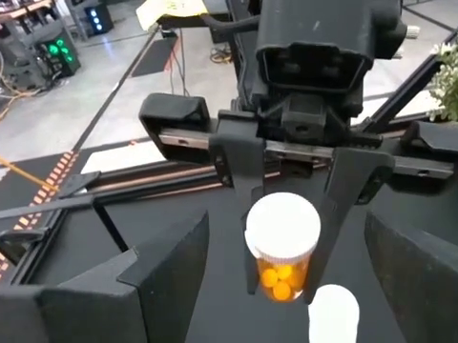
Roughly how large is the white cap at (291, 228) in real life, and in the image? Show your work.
Real span ≈ 2.6 cm
Edges: (246, 228), (320, 228)
Apparent span = 320 − 246 = 74 px
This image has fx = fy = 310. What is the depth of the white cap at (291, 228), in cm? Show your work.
Depth = focal length × real span ÷ apparent span = 310 × 2.6 ÷ 74 = 10.9 cm
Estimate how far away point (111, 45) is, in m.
4.875
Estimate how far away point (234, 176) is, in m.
0.164
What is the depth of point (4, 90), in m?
3.679
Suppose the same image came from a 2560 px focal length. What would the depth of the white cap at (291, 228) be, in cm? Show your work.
Depth = focal length × real span ÷ apparent span = 2560 × 2.6 ÷ 74 = 89.9 cm
